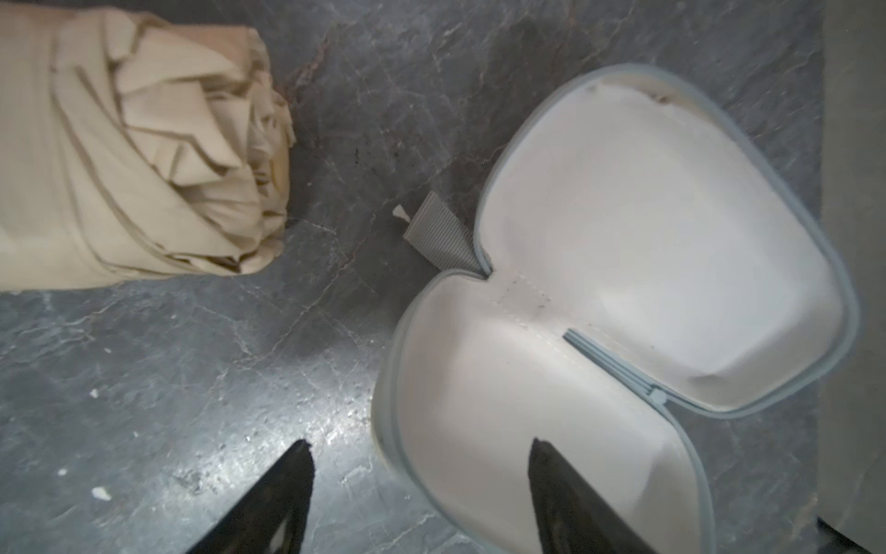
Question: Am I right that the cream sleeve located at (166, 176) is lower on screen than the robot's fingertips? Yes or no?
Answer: no

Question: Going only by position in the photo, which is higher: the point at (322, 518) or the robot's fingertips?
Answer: the robot's fingertips

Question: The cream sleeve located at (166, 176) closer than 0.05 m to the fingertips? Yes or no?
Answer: no

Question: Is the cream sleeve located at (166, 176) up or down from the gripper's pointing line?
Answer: up

